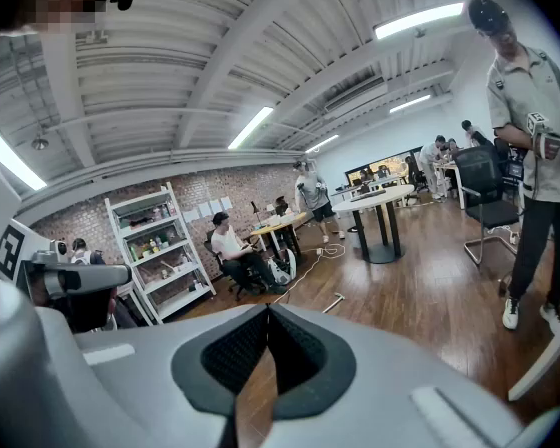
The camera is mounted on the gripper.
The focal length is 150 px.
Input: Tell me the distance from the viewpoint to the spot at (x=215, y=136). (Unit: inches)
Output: Approximately 104.0 in.
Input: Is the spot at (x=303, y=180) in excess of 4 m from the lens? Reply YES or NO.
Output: NO
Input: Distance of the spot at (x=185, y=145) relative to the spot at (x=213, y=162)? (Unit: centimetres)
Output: roughly 88.5 cm
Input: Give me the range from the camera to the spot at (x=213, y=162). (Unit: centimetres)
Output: I'd say 297.7 cm.
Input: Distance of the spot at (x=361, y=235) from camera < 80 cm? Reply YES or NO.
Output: NO
